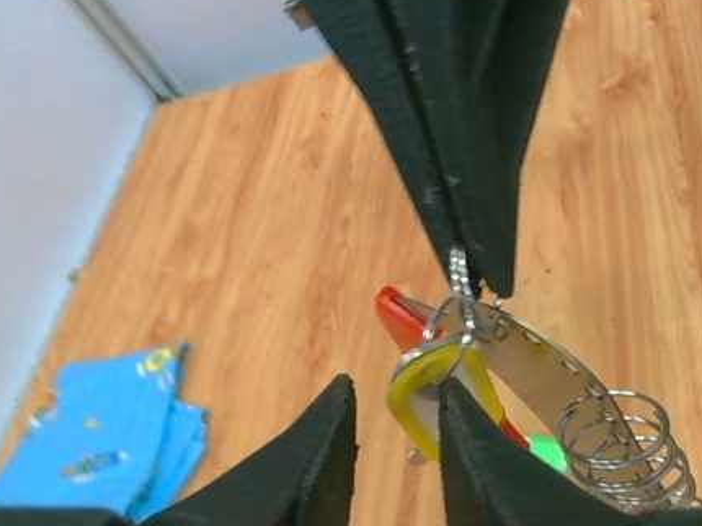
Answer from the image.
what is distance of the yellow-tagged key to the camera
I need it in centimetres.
The depth of the yellow-tagged key is 15.0 cm.

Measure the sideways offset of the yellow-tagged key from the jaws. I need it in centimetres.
Centering the tool tip on the yellow-tagged key calls for a sideways translation of 0.5 cm right.

